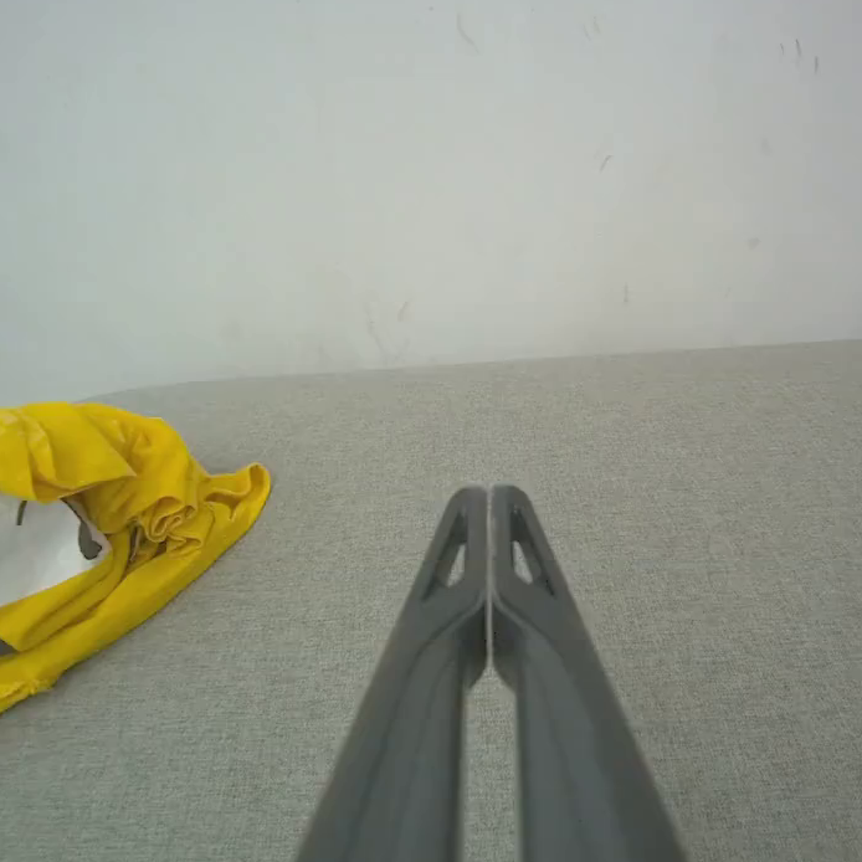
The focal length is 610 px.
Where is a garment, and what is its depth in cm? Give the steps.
Position in the image: (13, 563)
Edge pixels: (47, 404), (47, 687)
Apparent size = 687 - 404 = 283 px
True size ~ 11.9 cm
Distance from the camera = focal length * true size / apparent size = 610 * 11.9 / 283 = 25.7 cm
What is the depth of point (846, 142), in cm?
53.4
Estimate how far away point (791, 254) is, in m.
0.591
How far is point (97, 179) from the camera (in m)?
0.534
